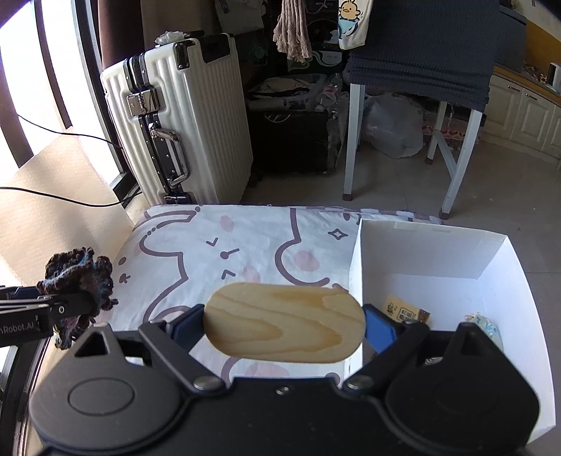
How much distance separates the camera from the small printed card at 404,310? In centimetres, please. Maybe 33.8cm.
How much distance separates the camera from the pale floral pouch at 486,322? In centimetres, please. Maybe 29.8cm.
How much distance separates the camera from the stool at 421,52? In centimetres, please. Maybe 41.1cm.
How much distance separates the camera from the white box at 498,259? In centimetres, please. Maybe 32.6cm.
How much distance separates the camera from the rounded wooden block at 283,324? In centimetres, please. Maybe 11.9cm.
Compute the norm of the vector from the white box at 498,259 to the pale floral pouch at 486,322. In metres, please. Looks like 0.109m.
